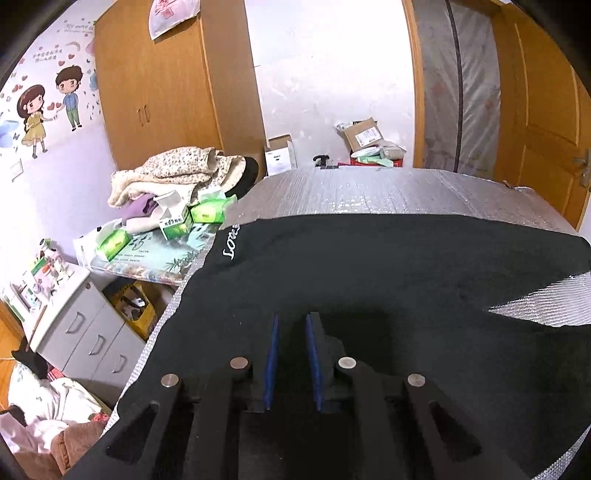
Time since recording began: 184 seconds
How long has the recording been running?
184 seconds
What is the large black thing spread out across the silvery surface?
A pair of pants
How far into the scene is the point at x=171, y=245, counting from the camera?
61.2cm.
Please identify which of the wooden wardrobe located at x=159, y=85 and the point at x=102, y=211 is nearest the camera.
The wooden wardrobe located at x=159, y=85.
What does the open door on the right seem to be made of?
Wood
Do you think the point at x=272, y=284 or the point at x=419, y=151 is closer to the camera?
The point at x=272, y=284.
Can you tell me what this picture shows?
A gripper reaches over black pants laid on a silvery quilted surface in a cluttered bedroom with a wardrobe, a white drawer unit and a cartoon couple on the wall.
